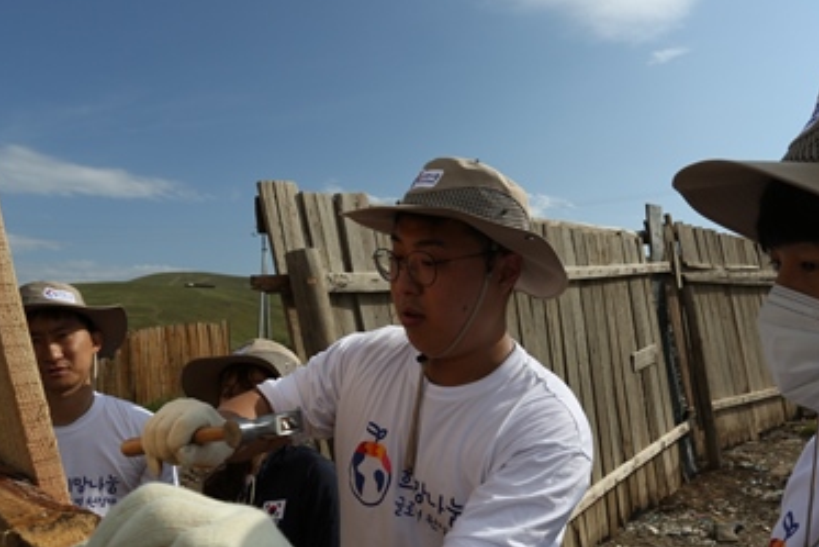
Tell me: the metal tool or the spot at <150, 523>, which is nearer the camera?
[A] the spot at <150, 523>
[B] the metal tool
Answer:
[A] the spot at <150, 523>
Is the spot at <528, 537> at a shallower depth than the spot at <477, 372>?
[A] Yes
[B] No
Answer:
[A] Yes
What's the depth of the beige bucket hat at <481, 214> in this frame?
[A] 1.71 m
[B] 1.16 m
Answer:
[B] 1.16 m
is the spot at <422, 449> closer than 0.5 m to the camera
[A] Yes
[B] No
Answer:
[B] No
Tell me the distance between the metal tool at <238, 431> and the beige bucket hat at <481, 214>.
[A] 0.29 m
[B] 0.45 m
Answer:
[B] 0.45 m
